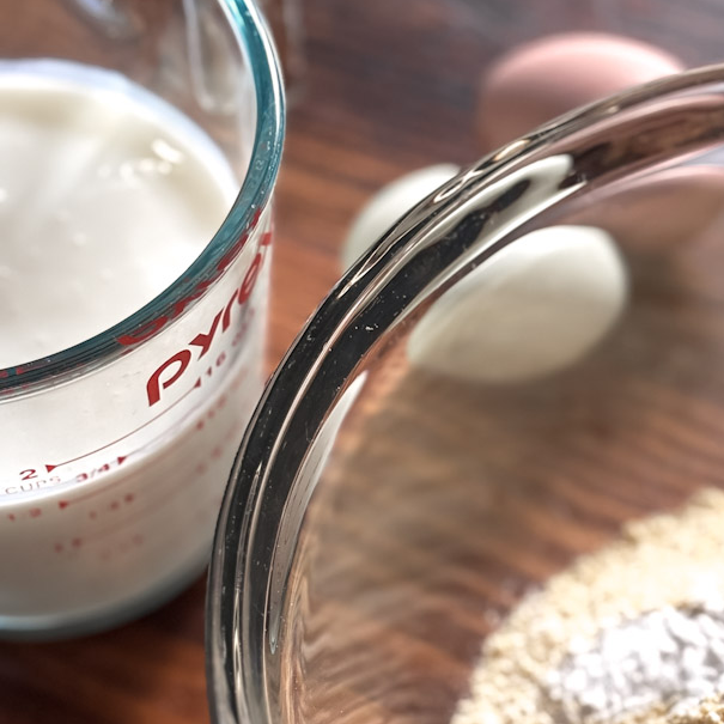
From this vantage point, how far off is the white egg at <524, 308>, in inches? 19.3 in
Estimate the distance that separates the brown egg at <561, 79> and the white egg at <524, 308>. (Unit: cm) 6.7 cm
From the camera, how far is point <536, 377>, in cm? 51.5 cm
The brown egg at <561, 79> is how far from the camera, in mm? 515 mm
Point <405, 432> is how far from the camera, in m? 0.503 m
